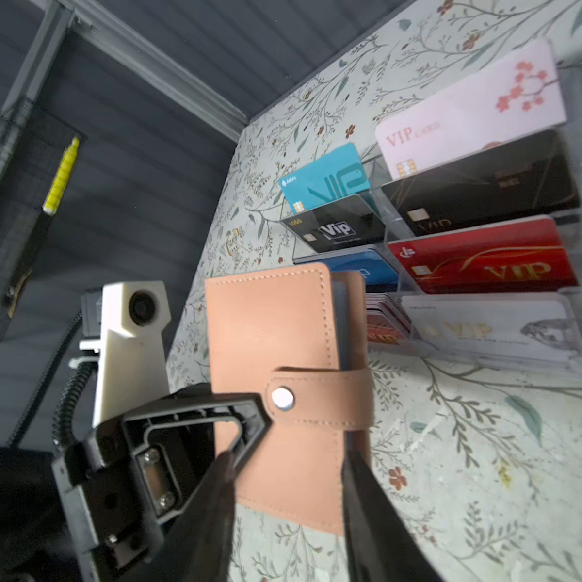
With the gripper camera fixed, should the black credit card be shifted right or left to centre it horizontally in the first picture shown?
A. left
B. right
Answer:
A
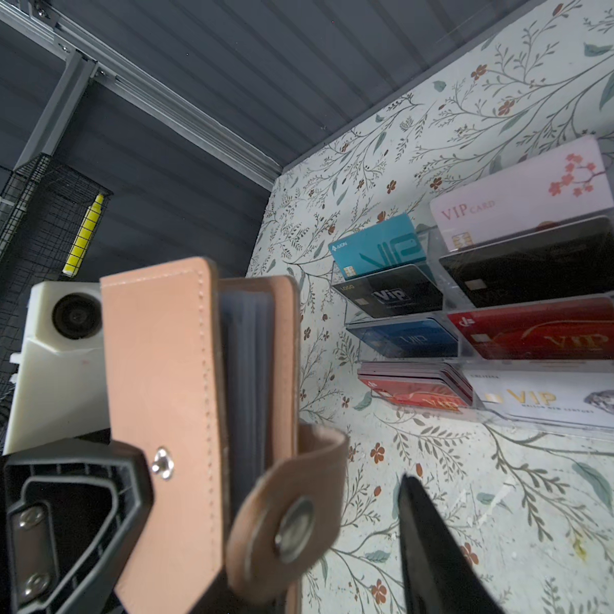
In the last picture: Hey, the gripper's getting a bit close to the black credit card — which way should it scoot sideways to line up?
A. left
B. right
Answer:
B
